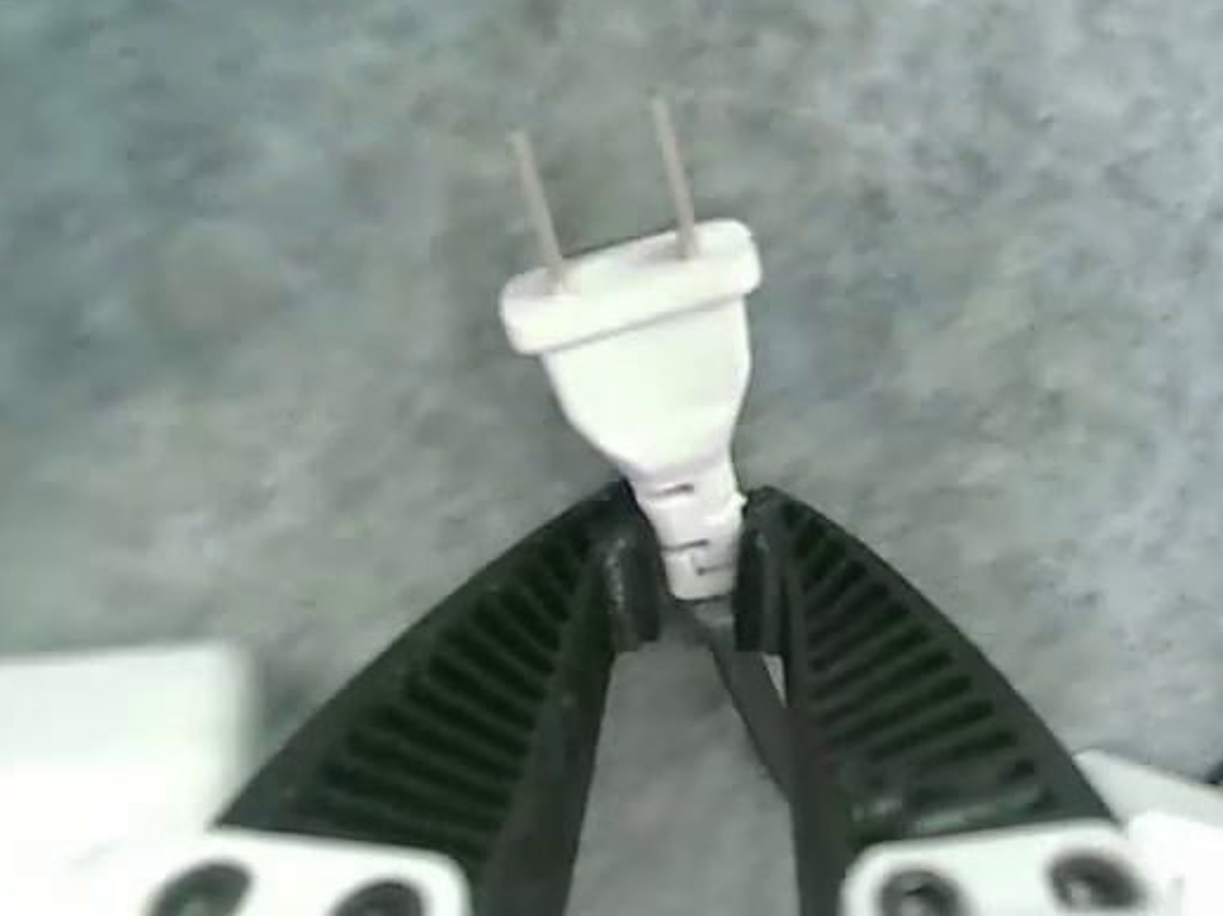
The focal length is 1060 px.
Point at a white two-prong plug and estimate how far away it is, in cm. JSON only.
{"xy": [638, 338], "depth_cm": 9.8}
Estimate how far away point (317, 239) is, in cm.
9.9
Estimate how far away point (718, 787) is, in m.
0.13
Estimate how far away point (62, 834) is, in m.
0.09
